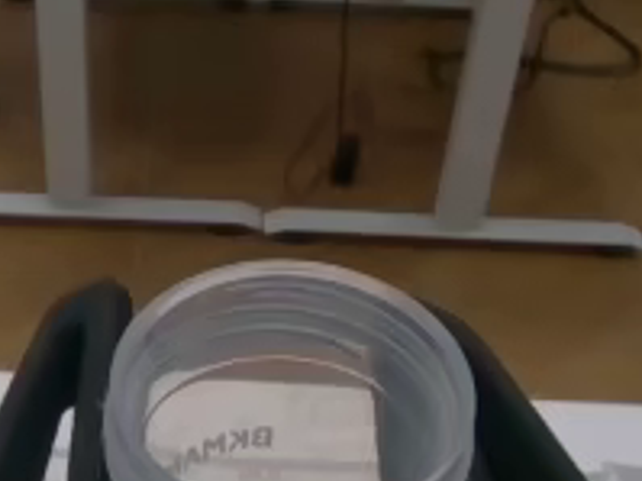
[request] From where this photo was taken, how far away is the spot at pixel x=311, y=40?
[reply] 91.3 in
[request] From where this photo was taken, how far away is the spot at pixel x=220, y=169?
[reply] 72.5 in
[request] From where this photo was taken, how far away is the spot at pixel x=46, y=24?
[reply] 57.5 in
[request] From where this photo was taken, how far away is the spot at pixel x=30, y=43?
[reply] 86.6 in
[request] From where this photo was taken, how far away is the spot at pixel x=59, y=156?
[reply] 62.0 in
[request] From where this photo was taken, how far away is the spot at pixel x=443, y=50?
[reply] 91.9 in
